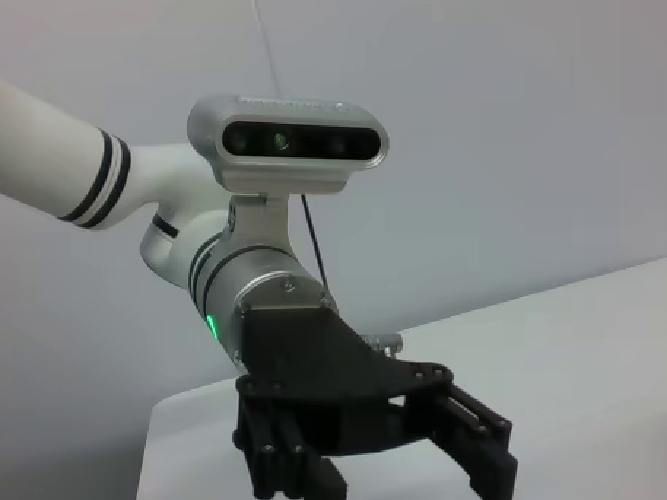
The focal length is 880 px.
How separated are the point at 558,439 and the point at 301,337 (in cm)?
23.0

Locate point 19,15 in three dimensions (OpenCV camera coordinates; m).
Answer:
(-0.271, -0.203, 0.783)

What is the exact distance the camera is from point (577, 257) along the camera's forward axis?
0.901 m

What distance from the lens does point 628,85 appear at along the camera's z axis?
873 mm

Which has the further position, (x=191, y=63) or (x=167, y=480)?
(x=191, y=63)

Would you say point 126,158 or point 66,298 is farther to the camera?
point 66,298

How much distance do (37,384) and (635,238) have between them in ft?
1.987

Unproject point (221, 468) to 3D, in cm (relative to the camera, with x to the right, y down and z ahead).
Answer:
(-8.2, 16.1, 64.5)

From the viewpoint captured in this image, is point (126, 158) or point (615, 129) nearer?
point (126, 158)

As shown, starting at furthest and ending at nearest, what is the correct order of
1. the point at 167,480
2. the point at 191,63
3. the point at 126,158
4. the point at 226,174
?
the point at 191,63 > the point at 167,480 > the point at 126,158 > the point at 226,174

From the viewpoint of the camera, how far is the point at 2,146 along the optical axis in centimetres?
48.2

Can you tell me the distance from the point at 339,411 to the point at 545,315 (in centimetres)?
49.5

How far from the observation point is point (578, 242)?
898mm

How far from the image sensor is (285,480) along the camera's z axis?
343 millimetres

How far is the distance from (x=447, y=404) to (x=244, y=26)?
51.9cm

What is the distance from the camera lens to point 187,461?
0.674 metres

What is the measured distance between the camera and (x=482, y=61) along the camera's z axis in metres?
0.851

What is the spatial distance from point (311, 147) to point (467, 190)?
46.5 cm

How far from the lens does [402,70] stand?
0.842 meters

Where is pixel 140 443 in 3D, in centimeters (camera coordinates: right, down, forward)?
(-18.6, 18.8, 85.4)

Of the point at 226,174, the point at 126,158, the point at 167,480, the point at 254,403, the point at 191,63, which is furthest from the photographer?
the point at 191,63

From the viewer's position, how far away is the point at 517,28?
2.783 feet

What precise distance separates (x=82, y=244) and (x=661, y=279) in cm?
54.6
